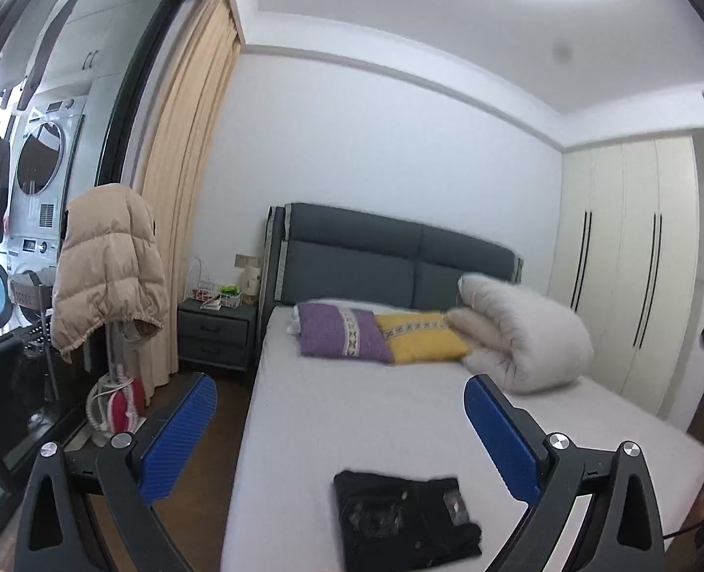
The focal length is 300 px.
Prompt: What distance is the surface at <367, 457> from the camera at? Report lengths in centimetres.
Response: 70.6 centimetres

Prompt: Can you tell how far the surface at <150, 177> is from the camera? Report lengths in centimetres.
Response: 123.2 centimetres

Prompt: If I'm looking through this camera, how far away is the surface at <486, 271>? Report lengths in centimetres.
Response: 246.5 centimetres

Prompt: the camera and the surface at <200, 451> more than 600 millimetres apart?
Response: yes

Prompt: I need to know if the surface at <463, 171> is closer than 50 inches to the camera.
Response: no

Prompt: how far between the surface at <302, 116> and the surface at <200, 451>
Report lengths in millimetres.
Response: 2429 millimetres

